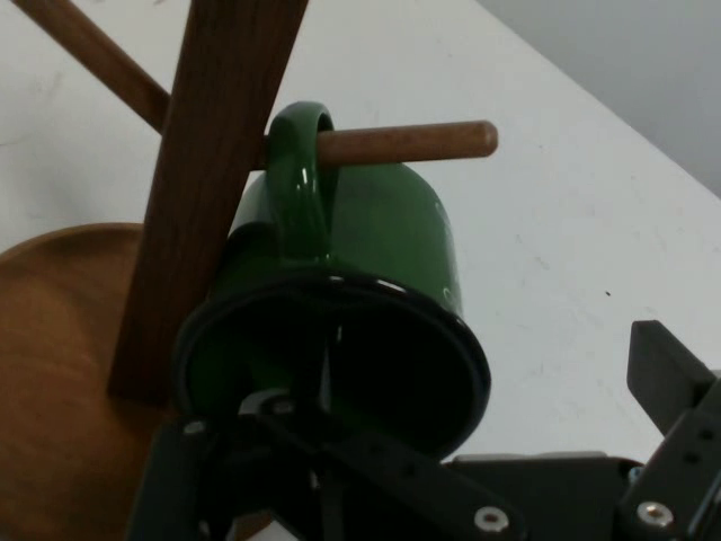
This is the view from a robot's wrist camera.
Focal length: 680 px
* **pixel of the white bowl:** Not visible
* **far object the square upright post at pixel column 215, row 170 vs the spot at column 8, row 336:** spot at column 8, row 336
